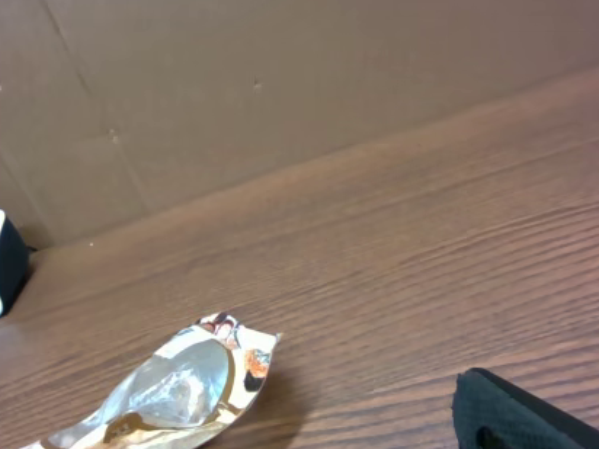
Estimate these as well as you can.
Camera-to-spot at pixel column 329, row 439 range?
I'd estimate 27.6 cm.

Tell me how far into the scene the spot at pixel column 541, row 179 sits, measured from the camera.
Approximately 43.9 cm.

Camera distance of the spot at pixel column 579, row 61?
I'd say 60.8 cm.

